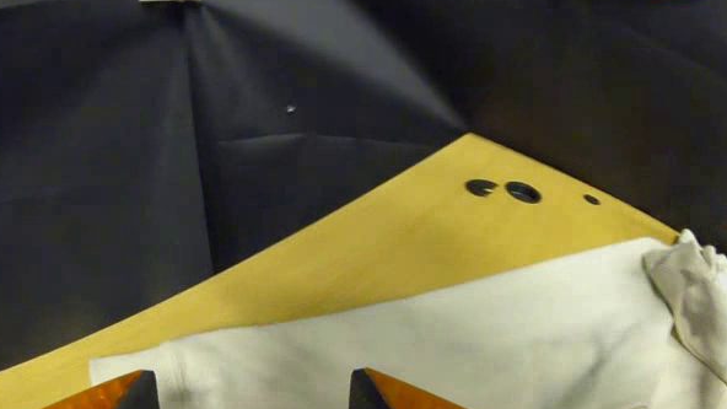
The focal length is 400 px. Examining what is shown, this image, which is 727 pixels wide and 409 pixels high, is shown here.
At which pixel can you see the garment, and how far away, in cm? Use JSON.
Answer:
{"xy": [454, 355], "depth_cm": 26.8}

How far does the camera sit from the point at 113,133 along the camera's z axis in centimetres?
51.7

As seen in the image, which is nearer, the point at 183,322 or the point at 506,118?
the point at 183,322

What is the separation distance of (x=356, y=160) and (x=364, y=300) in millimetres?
457

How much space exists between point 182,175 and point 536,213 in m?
0.570

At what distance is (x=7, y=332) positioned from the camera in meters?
0.459

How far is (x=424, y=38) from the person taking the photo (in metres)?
0.595

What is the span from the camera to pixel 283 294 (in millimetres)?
300

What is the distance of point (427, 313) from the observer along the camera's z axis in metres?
0.302

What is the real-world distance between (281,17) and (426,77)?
27.3 centimetres

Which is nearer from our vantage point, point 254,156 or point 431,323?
point 431,323

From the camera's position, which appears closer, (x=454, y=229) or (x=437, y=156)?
(x=454, y=229)

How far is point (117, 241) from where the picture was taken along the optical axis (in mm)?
583

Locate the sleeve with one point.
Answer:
(719, 324)

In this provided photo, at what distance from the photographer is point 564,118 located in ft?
1.802

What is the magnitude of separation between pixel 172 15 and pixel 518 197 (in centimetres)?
60.7

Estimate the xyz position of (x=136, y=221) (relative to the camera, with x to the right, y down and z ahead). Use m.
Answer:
(-0.391, 0.035, 0.600)

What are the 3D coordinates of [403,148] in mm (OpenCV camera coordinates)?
(77, -118, 727)

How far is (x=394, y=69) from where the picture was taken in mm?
651
